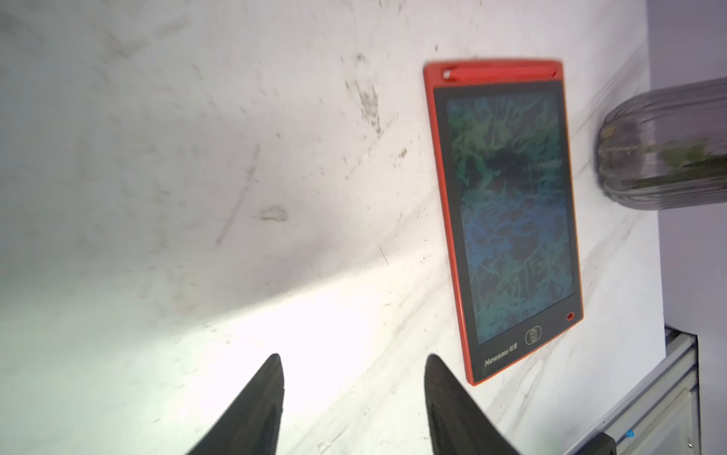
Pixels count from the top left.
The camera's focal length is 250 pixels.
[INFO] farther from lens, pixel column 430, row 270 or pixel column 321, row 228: pixel column 430, row 270
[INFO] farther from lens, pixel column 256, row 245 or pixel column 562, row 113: pixel column 562, row 113
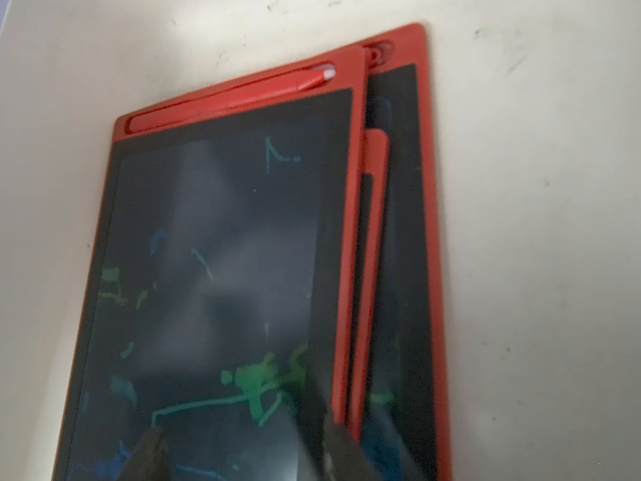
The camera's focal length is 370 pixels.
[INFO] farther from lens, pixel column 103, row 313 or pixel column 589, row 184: pixel column 103, row 313
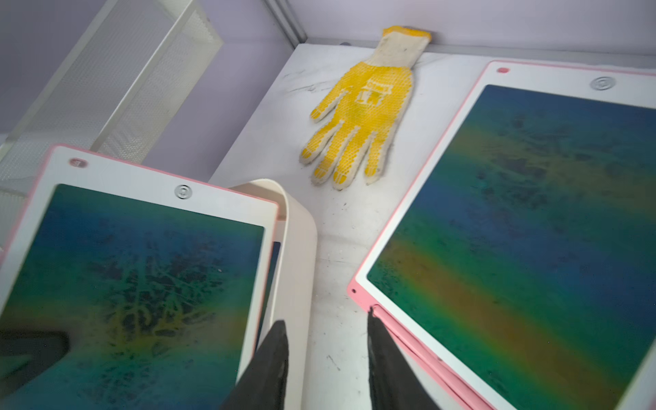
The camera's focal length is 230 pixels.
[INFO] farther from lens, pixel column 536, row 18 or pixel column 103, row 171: pixel column 536, row 18
